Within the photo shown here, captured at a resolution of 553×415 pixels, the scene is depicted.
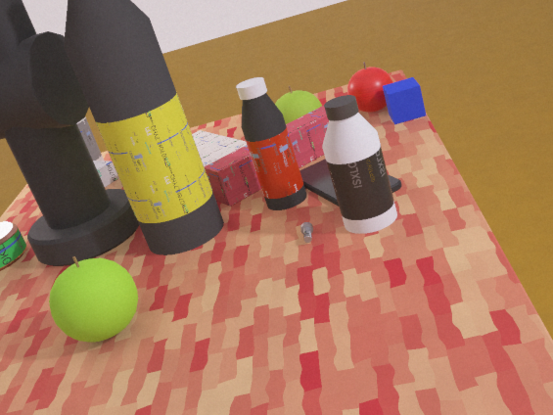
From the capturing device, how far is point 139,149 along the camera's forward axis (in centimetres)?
73.1

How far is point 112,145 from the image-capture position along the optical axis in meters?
0.741

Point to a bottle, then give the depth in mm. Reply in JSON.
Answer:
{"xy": [357, 168], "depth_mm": 671}

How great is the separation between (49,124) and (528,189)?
1.570m

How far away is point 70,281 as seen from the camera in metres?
0.633

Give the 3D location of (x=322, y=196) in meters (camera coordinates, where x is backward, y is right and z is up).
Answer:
(-0.797, 0.051, 0.012)

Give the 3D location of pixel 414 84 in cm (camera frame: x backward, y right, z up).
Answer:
(-92.4, 17.6, 15.6)

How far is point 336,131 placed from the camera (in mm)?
668

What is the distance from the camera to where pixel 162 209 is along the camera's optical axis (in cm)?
75.9

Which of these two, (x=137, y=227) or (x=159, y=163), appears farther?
(x=137, y=227)

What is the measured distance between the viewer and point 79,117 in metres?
0.812

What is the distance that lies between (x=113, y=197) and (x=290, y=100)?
0.258 m

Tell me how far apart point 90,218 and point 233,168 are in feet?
0.571

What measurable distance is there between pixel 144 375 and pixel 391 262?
0.232m

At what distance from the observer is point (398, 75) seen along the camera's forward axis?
1.119m

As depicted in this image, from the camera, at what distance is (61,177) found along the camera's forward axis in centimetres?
81.9

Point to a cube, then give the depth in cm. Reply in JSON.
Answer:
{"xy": [404, 100], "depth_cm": 92.4}
